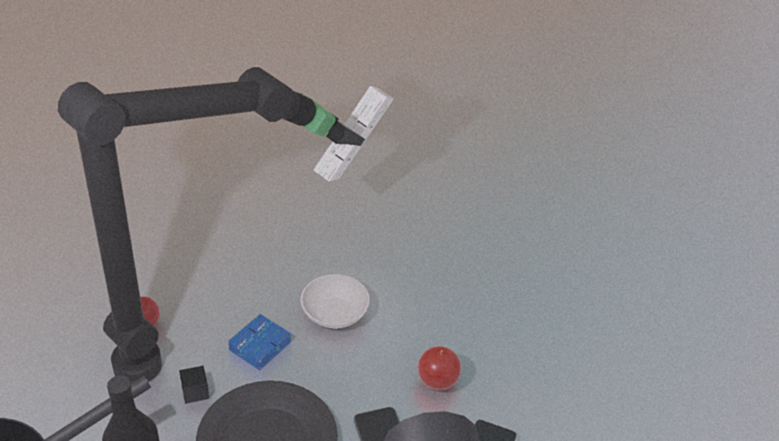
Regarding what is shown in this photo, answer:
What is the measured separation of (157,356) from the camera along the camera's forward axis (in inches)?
66.36

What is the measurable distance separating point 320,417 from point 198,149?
762 millimetres

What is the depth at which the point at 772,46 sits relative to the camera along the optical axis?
255.7 cm

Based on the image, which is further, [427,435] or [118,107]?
[118,107]

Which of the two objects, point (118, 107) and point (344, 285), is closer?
point (118, 107)

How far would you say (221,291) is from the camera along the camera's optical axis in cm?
184.7

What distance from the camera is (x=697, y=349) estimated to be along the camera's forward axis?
179.4 cm

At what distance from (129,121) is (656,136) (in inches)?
51.40

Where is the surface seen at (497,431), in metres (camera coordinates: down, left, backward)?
(0.345, -0.177, -1.635)

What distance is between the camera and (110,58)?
2.387 metres

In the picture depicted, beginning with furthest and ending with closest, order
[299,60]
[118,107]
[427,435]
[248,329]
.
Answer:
[299,60] > [248,329] > [118,107] > [427,435]

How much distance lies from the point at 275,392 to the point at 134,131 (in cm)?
79.6

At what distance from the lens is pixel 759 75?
2455mm

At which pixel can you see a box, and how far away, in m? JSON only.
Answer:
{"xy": [360, 127], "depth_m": 1.768}

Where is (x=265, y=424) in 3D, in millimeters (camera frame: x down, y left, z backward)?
(332, 202, -1630)

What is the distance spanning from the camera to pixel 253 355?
1706mm

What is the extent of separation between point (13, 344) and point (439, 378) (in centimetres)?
74.1

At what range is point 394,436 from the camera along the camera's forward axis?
105.7 cm
